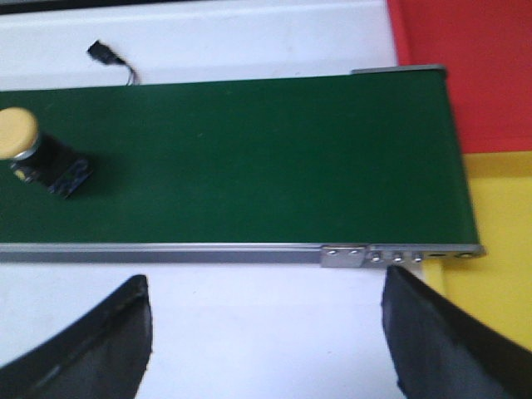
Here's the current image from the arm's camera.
(1) What lateral and vertical jog brings the TCP onto the line toward the yellow button at (19, 128) (mm)?
Solution: 165 millimetres to the left, 14 millimetres up
(2) How far is the yellow button at (19, 128) in front of your fingers, counting only the gripper's forward direction (mm)?
Solution: 176 millimetres
